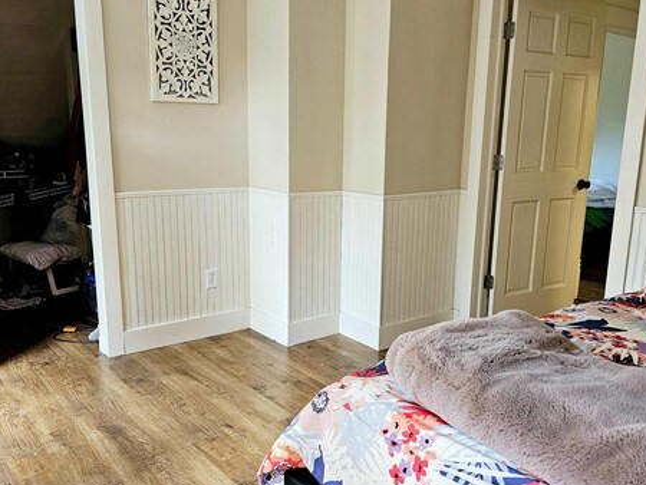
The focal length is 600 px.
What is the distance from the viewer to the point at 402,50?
3237mm

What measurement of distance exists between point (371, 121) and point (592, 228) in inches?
122

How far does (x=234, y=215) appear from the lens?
11.9ft

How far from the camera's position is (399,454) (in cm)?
126

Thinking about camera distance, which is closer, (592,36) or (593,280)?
(592,36)

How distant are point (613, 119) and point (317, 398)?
220 inches

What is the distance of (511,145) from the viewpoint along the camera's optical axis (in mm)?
3610

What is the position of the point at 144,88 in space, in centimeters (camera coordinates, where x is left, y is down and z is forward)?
(95, -81, 317)

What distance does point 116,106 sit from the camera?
3103mm

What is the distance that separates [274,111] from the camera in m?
3.37

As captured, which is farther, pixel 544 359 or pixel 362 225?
pixel 362 225

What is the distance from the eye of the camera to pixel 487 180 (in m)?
3.61

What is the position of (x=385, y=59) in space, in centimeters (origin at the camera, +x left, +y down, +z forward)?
(-33, -97, 321)

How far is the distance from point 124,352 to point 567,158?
3.00m

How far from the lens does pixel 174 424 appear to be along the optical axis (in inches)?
101

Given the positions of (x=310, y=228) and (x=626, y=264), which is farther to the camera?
(x=310, y=228)

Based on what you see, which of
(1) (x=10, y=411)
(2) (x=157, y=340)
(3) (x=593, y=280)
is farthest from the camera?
(3) (x=593, y=280)

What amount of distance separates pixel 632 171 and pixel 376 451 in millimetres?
2204

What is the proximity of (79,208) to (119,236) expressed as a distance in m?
1.15

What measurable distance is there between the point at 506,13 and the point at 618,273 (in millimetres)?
1589

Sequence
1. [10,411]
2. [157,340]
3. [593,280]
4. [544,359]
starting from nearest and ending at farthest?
[544,359] → [10,411] → [157,340] → [593,280]

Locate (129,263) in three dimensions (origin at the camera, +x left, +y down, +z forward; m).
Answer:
(1.06, 0.12, 3.25)

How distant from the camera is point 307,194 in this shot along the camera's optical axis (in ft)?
11.3
